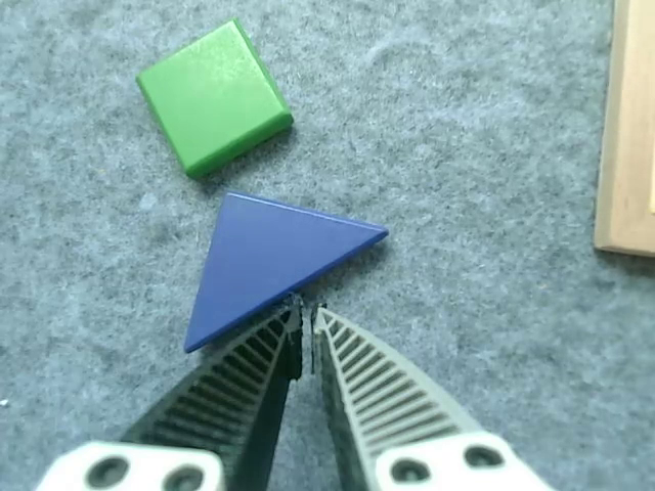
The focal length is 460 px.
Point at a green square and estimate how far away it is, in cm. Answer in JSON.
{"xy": [212, 94], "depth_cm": 13.4}
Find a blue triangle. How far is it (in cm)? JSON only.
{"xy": [271, 246], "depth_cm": 12.7}
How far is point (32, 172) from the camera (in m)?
0.147
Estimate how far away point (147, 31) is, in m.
0.148
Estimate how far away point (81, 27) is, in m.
0.151
